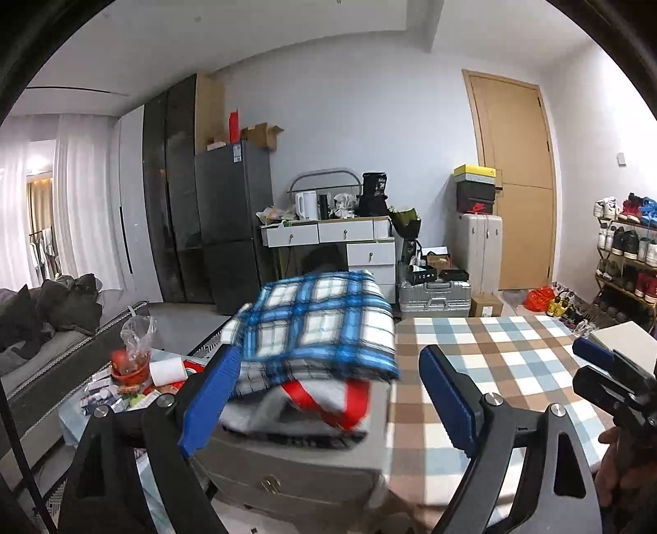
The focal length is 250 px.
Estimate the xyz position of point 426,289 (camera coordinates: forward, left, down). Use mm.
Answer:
(1441, -586, 129)

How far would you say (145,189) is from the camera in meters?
2.059

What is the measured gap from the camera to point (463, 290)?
1.392m

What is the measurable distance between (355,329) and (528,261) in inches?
95.28

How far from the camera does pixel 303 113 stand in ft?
6.597

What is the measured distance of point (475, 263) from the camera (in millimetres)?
1574

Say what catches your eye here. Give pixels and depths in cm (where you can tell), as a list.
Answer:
- checkered table (493, 370): 43.2 cm
- folded blue plaid garment (321, 325): 27.7 cm
- grey cabinet (296, 465)

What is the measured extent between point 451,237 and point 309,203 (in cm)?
121.1

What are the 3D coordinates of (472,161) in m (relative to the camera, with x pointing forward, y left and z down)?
(1.798, -1.219, -0.921)

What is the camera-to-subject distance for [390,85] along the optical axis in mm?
1790

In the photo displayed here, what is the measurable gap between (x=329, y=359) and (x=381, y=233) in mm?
1547

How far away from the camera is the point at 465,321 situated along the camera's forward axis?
0.696 m

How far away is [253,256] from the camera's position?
1843mm

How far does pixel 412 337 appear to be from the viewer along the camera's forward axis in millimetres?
636

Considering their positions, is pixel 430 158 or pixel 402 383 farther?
pixel 430 158

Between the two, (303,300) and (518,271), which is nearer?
(303,300)

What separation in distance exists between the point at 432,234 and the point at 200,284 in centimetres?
207.3

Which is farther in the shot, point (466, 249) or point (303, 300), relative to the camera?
point (466, 249)
